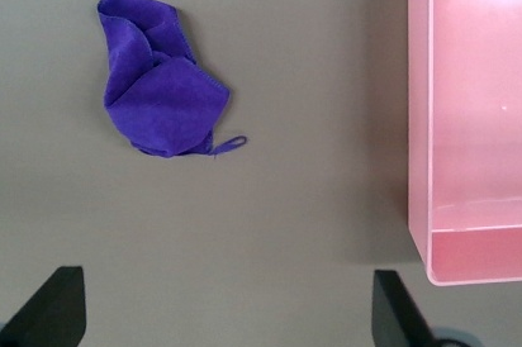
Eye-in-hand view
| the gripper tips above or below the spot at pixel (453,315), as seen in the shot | above |
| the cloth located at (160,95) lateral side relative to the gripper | left |
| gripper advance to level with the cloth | 362 millimeters |
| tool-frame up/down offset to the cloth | up: 25 millimeters |
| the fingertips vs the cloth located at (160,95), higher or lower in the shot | lower |
